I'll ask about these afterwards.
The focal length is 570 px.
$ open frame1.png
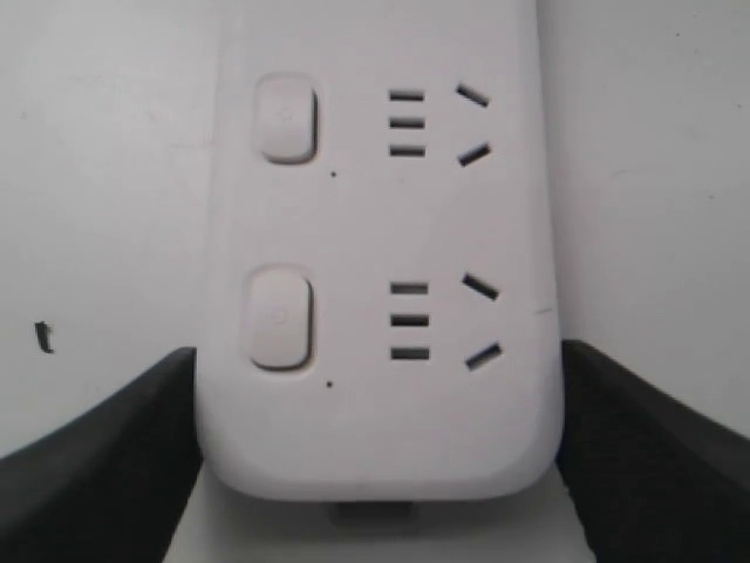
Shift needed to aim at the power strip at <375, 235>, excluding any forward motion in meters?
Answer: 0.001 metres left; 0.038 metres up
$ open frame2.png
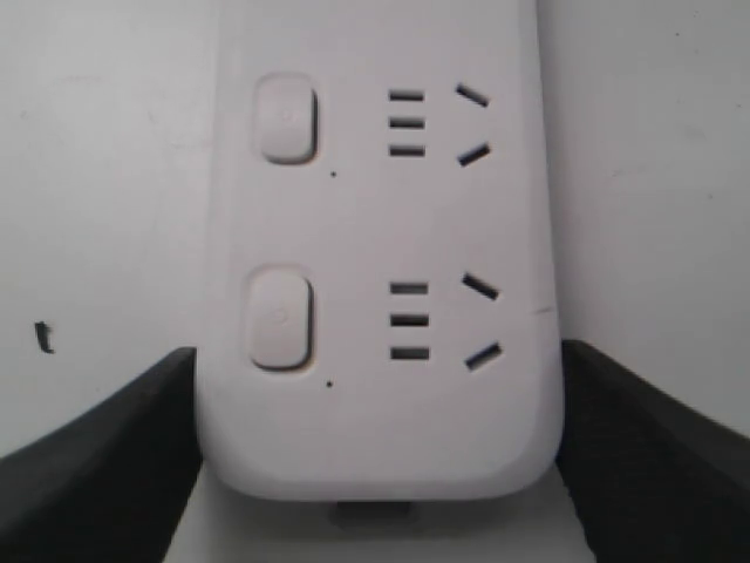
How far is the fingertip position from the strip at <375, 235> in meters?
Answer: 0.038 metres
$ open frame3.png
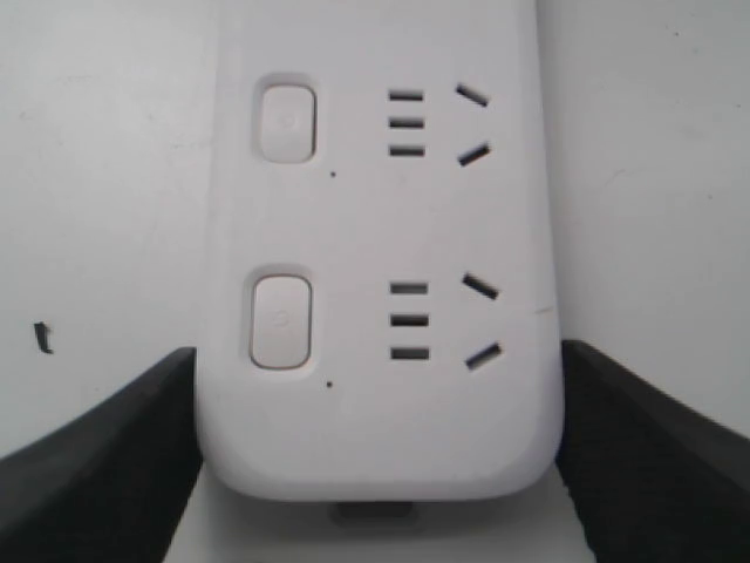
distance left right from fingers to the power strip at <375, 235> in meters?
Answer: 0.001 metres left
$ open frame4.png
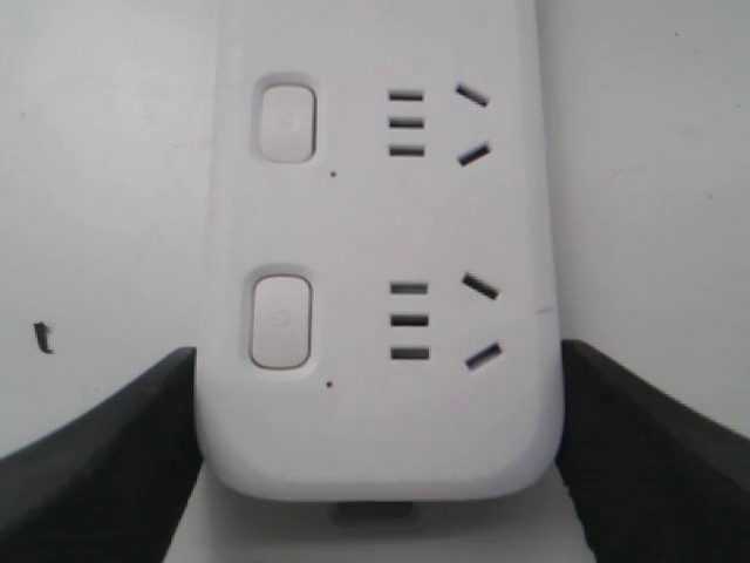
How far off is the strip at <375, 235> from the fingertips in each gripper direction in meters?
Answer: 0.001 metres left; 0.037 metres up; 0.003 metres forward
